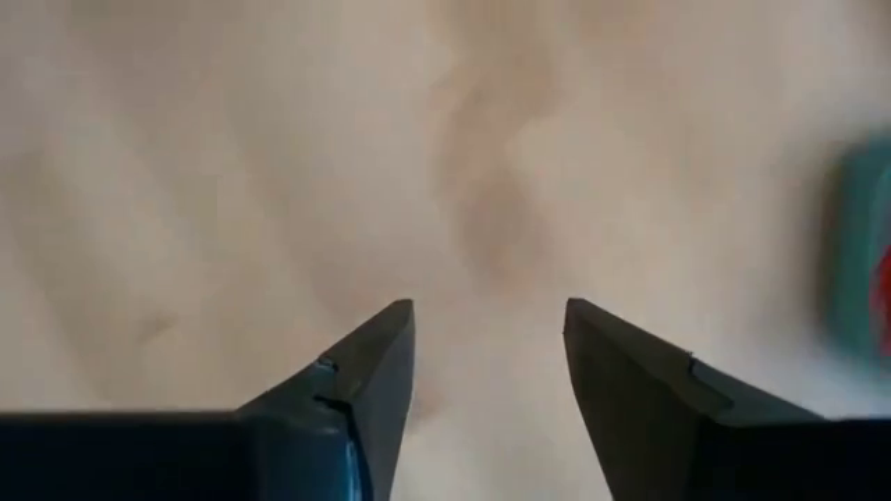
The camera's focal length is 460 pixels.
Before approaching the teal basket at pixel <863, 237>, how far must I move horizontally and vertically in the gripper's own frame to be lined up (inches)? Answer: 8.2 in right; 0.8 in down
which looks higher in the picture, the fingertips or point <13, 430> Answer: the fingertips
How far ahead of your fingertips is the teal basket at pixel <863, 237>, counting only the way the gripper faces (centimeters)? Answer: approximately 12.8 cm
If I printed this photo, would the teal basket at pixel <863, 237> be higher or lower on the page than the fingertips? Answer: higher
